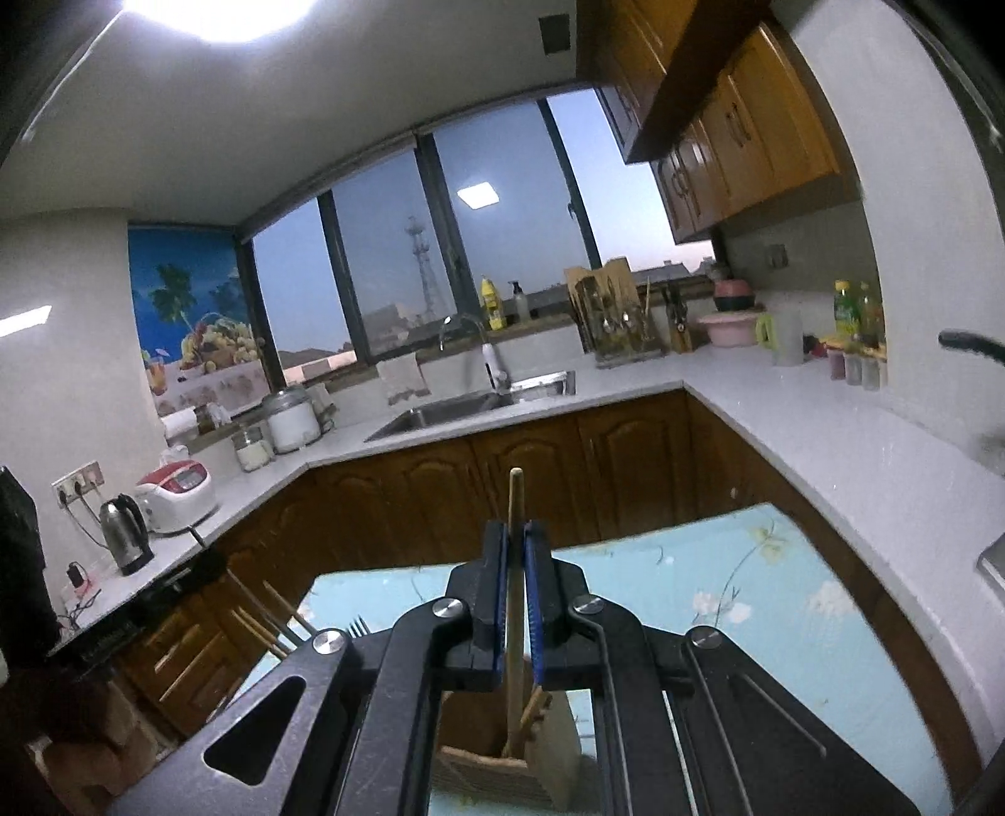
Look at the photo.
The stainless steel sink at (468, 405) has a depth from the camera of 62.3 inches.
